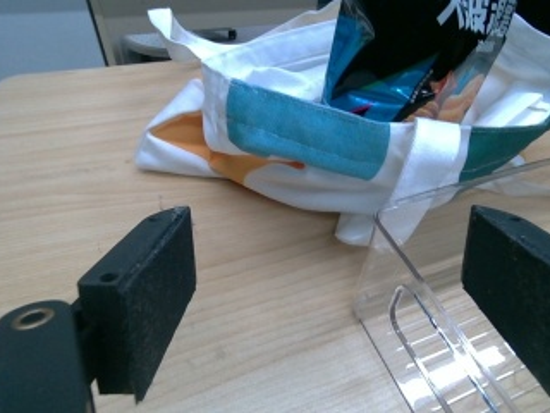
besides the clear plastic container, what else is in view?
cloth bag, black packet, wood-grain table, black gripper jaws
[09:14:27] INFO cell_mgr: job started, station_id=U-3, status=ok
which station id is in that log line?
The station id is U-3.
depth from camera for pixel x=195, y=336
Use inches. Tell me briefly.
Roughly 8.3 inches from the viewpoint.
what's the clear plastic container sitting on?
the wood-grain table
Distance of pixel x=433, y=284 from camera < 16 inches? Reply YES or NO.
YES.
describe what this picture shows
A two-jaw black gripper is over a wood-grain table, with a white and teal cloth bag holding a black packet and a clear plastic container at the right.
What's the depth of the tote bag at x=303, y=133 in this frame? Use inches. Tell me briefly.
It's about 7.7 inches away.
